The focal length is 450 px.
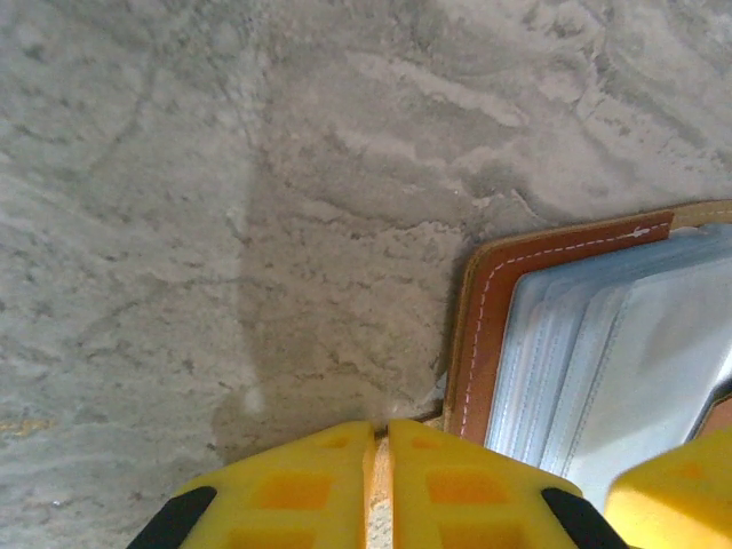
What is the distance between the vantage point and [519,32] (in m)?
0.068

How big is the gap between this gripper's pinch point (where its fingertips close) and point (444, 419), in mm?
16

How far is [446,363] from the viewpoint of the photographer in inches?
3.73

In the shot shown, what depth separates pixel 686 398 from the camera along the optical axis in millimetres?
129

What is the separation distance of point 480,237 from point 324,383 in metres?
0.039

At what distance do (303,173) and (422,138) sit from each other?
0.019 m

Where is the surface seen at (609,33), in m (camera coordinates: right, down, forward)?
(0.040, -0.041, 0.075)

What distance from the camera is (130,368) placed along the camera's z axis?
0.064m

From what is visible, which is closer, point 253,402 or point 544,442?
point 253,402

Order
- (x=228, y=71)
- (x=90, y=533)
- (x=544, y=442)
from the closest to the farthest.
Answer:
(x=228, y=71) < (x=90, y=533) < (x=544, y=442)

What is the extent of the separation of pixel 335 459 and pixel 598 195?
7.3cm

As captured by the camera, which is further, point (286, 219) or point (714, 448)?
point (714, 448)

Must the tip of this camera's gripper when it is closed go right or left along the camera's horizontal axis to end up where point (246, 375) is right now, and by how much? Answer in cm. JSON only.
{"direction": "left", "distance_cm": 2.2}

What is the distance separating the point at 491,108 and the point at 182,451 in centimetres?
7.6

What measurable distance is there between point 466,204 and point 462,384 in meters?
0.037

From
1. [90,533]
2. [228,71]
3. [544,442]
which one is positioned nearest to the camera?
[228,71]

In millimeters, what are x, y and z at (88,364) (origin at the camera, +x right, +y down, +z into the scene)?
(-39, 12, 61)

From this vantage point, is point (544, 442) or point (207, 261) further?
point (544, 442)

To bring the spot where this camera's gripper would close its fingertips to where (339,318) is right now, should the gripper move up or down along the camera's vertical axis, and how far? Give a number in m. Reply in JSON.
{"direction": "up", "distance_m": 0.028}

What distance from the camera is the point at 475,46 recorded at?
0.066 metres

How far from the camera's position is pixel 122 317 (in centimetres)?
6.0

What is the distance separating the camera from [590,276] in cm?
8.7

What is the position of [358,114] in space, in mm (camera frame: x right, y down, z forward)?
(-2, -22, 63)

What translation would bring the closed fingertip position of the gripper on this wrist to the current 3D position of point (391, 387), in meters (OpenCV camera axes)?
(0.003, -0.013, -0.003)

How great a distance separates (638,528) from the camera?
0.088m

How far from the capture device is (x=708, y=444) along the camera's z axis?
89mm
